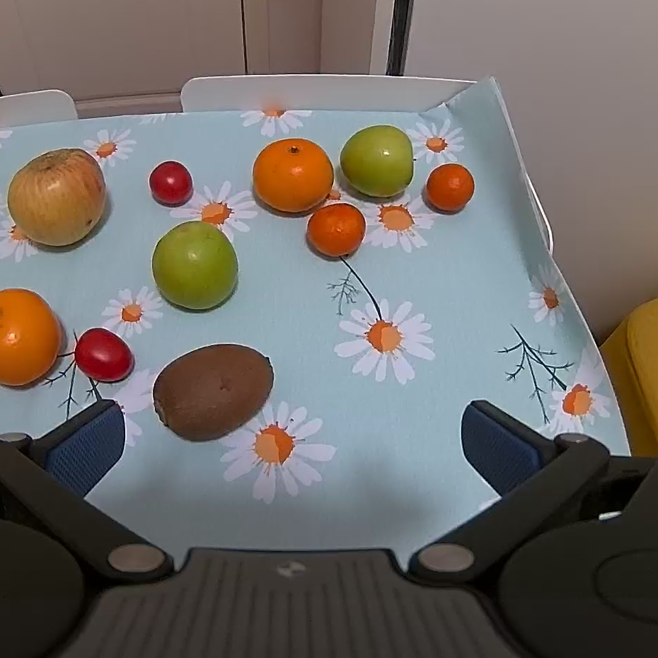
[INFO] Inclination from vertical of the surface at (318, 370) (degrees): 90
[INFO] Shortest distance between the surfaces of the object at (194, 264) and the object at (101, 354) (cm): 4
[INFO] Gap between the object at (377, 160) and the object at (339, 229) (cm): 4
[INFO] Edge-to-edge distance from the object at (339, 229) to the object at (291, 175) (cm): 2
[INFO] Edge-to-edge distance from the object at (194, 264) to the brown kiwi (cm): 4
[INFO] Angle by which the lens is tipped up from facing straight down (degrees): 31
